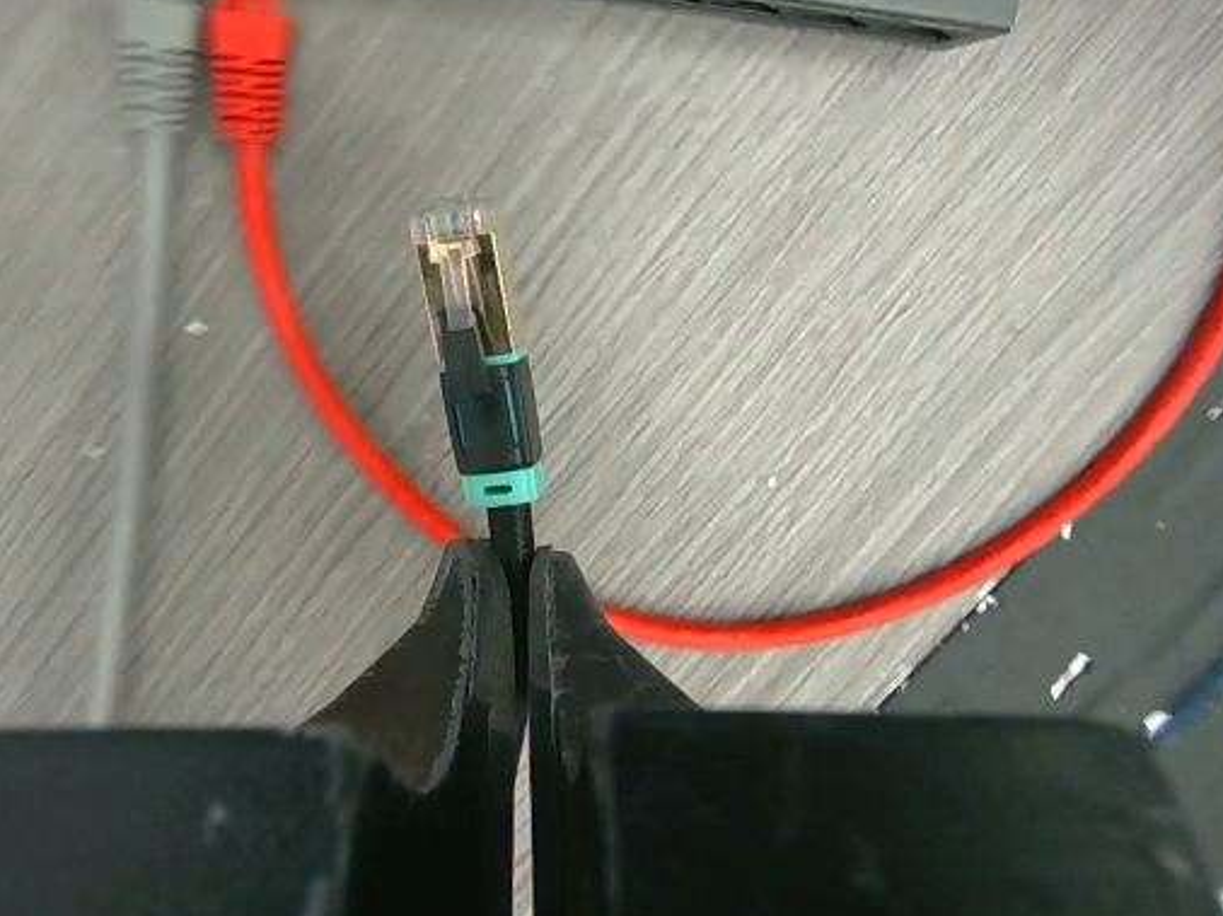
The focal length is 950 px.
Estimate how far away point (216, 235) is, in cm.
18.5
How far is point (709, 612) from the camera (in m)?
0.21
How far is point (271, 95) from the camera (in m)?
0.17
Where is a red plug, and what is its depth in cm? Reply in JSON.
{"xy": [250, 25], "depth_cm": 16.1}
